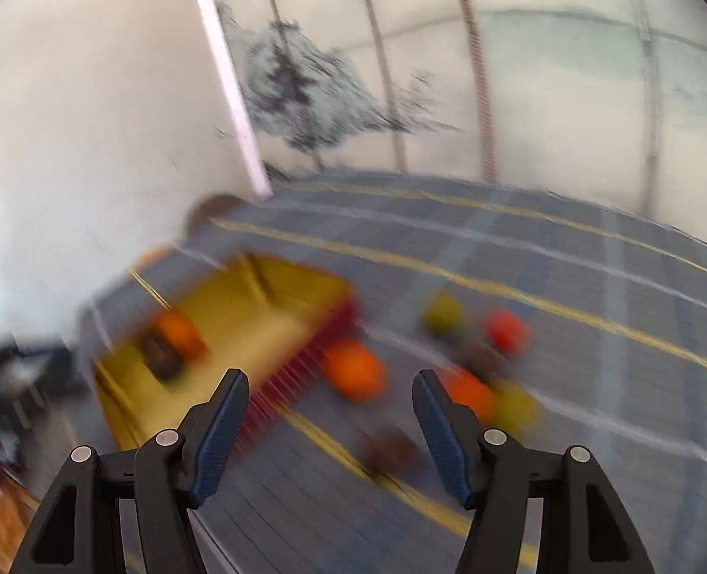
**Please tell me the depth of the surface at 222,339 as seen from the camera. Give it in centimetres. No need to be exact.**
31 centimetres

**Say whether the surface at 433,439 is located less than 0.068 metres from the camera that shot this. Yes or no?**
no

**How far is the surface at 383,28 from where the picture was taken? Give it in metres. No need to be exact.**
0.88 metres

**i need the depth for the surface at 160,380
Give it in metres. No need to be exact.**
0.27 metres

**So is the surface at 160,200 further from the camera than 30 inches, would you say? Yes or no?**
yes

